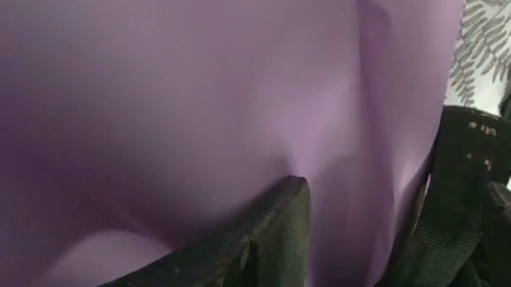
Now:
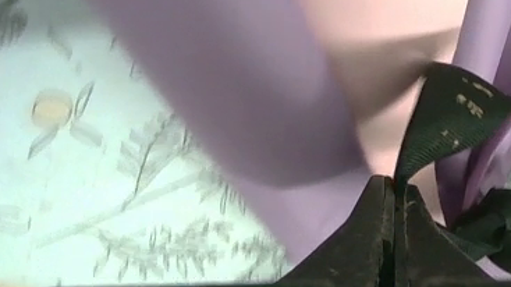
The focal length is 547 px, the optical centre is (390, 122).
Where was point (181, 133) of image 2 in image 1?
out of view
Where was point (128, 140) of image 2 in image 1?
out of view
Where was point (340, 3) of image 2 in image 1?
hidden
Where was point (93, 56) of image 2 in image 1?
out of view
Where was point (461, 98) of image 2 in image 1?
moved
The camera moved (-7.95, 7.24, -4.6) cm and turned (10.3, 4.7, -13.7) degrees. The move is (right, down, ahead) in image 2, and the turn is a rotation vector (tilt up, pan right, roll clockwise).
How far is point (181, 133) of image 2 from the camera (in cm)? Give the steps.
Match in image 1: out of view, so can't triangulate
Depth ~ 17.3 cm
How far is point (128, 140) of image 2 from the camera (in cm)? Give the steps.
Match in image 1: out of view, so can't triangulate
Depth ~ 16.3 cm
